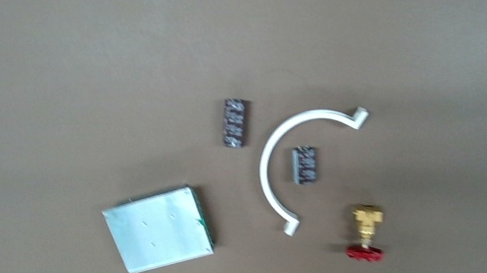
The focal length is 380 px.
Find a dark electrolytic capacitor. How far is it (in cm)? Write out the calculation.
Position in the image: (304, 155)
Edge pixels: (304, 146), (304, 183)
Size in pixels = 183 - 146 = 37 px
Actual size: about 5.0 cm
Depth = focal length * actual size / size in pixels = 380 * 5.0 / 37 = 51.4 cm
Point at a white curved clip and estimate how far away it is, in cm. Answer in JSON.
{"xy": [361, 113], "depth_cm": 48.9}
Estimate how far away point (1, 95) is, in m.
0.527
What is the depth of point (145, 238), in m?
0.532
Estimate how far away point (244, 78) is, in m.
0.508
